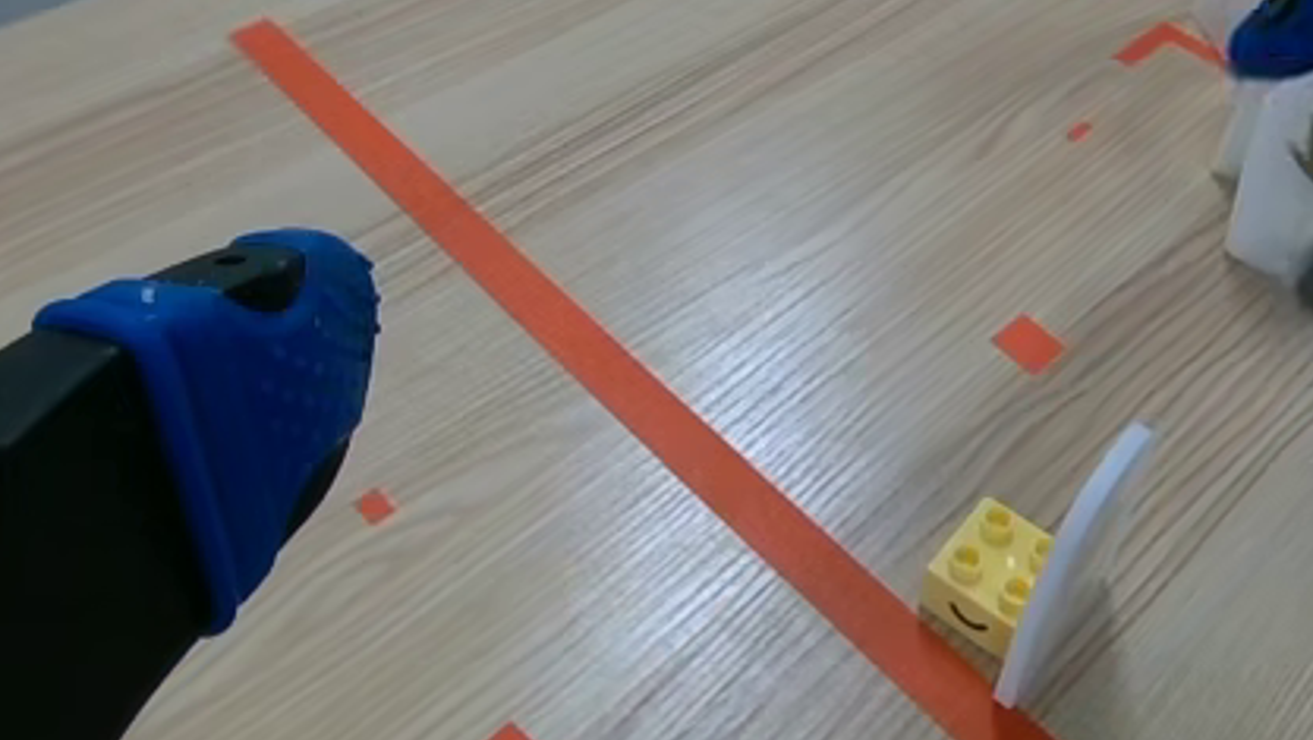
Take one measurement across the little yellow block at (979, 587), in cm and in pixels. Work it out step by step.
True size ≈ 3.6 cm
Opposite edges: (955, 629), (1021, 518)
Apparent size = √((1021 - 955)² + (629 - 518)²) = 129 px
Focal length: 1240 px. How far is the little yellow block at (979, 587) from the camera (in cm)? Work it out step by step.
Depth = focal length × true size / apparent size = 1240 × 3.6 / 129 = 34.6 cm
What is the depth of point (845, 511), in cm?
37.4
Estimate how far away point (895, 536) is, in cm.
36.9
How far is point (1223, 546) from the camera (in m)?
0.38
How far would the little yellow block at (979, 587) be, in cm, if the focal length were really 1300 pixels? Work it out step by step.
Depth = focal length × true size / apparent size = 1300 × 3.6 / 129 = 36.3 cm
